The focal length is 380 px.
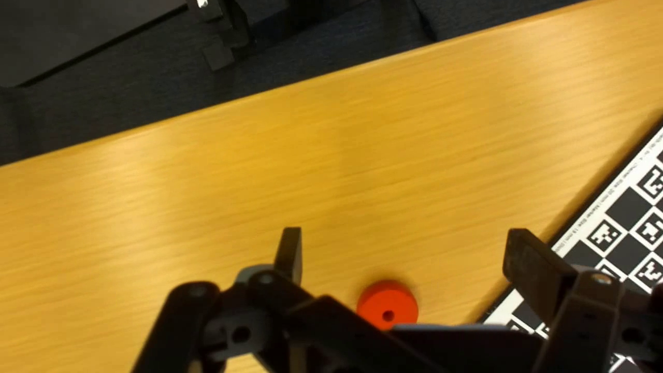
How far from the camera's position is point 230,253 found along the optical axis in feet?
0.72

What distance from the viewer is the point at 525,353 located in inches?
3.43

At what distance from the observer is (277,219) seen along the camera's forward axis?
0.21 meters

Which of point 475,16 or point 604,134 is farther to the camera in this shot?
point 475,16

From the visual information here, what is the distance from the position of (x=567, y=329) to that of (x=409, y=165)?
0.439 feet

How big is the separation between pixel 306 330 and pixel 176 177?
147 mm

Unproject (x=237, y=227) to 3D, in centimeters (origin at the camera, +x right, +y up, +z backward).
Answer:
(-5.4, -2.2, -21.5)

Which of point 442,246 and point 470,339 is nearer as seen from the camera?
point 470,339

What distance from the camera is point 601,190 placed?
0.22 metres

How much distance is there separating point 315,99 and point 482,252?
0.13 meters

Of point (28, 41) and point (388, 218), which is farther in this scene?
point (28, 41)

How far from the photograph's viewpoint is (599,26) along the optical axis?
0.20 metres

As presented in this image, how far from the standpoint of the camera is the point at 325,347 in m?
0.08

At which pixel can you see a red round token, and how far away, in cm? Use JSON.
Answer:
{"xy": [382, 304], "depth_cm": 22.3}

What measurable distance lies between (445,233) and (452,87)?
0.08 m

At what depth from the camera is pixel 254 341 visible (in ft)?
0.38

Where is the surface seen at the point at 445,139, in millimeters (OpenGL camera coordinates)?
(62, 27, -209)

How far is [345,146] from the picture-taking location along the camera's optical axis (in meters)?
0.21
